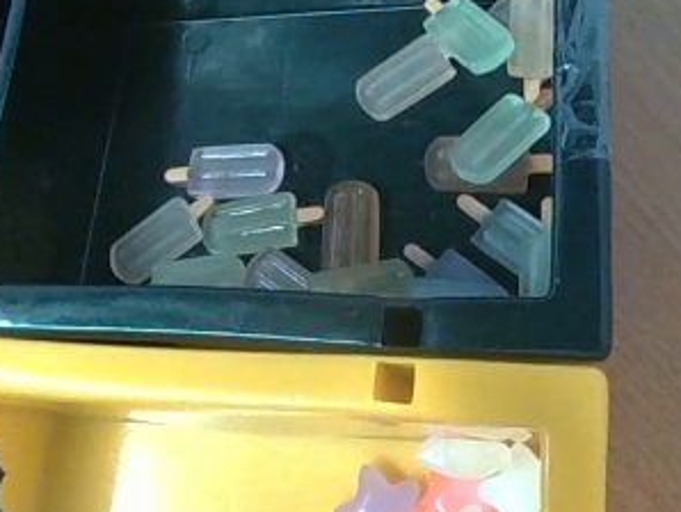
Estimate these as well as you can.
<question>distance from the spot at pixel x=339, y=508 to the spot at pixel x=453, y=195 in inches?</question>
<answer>I get 3.3 inches.</answer>
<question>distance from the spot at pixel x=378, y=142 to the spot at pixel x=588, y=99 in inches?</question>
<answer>I get 3.9 inches.</answer>
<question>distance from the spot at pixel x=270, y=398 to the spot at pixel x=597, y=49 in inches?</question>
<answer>I get 3.3 inches.</answer>
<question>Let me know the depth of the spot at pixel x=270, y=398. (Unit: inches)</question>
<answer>It's 6.3 inches away.</answer>
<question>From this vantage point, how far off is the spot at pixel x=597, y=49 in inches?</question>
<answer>6.1 inches.</answer>
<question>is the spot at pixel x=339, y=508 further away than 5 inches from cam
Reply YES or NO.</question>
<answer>YES</answer>
